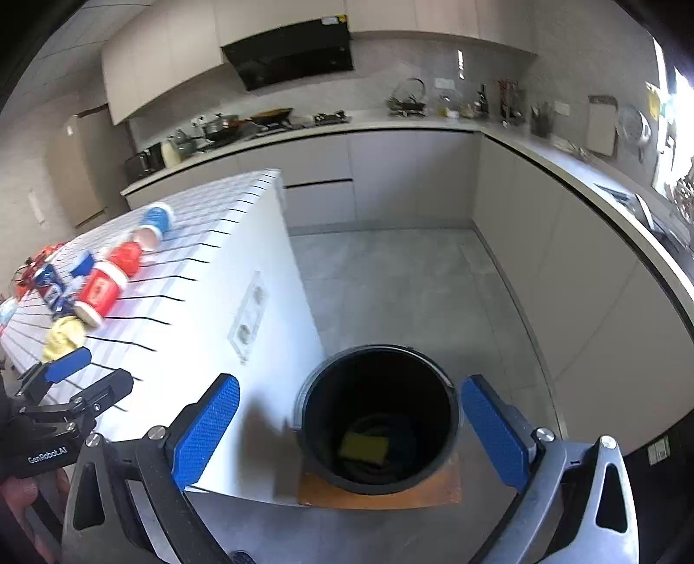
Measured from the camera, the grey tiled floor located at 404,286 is 142.4 cm away.
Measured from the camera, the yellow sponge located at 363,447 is 48.8 cm away.
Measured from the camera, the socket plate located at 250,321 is 49.5 cm away.
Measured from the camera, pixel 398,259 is 160.0 cm away.
